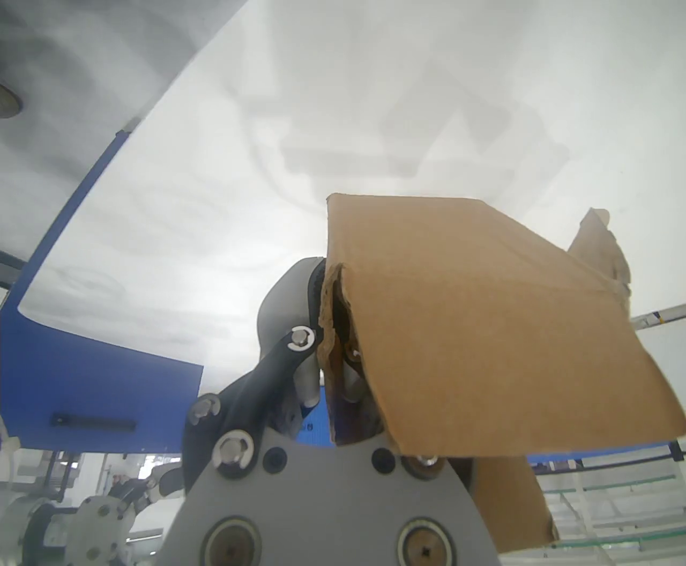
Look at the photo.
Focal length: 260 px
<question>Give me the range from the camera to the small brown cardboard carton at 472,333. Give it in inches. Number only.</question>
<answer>2.9</answer>
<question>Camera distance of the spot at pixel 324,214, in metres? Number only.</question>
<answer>0.197</answer>
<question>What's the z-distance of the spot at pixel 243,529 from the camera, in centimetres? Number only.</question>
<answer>4.8</answer>
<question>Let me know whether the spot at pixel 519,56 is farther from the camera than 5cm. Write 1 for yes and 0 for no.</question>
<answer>1</answer>
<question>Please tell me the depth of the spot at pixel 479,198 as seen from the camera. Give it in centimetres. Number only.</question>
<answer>18.6</answer>
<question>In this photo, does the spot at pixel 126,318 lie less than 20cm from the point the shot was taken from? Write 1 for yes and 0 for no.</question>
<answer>0</answer>
